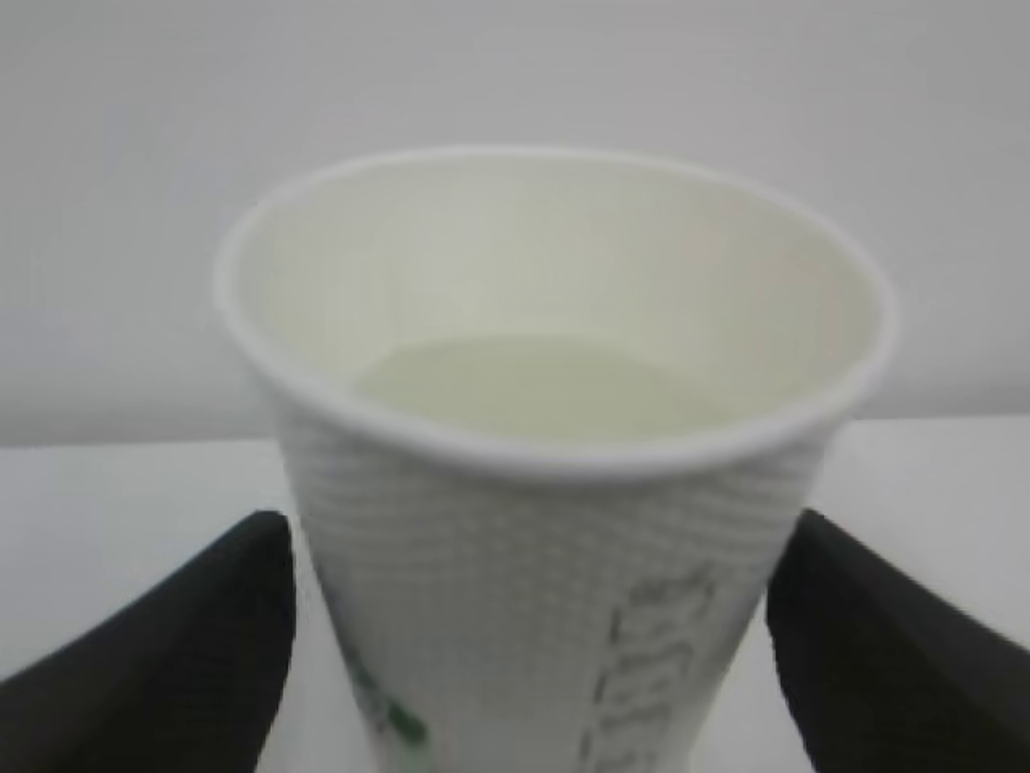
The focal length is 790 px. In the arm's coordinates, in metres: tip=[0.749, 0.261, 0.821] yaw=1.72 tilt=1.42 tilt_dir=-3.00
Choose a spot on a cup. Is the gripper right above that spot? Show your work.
Cup: pixel (547, 532)
Spot straight below the gripper: below the image
Error right in the image ≈ -0.002 m
Error up in the image ≈ -0.032 m (measured parallel to the ground, though from here the point appears above the landing spot)
Image right, in the arm's axes = (cos(yaw), sin(yaw)) = (cos(1.72), sin(1.72)) = (-0.149, 0.989)
Image up, in the arm's axes = (-sin(yaw), cos(yaw)) = (-0.989, -0.149)
Move = error right × image right + error up × image up = -0.002 × (-0.149, 0.989) + (-0.032) × (-0.989, -0.149) = (0.032, 0.003) m
Target = tip + move = (0.749, 0.261) + (0.032, 0.003) = (0.781, 0.264) m
Length of the move = √(0.032² + 0.003²) = 0.032 m
Lined up (within 0.02 m)? 0.032 ≥ 0.02, so no
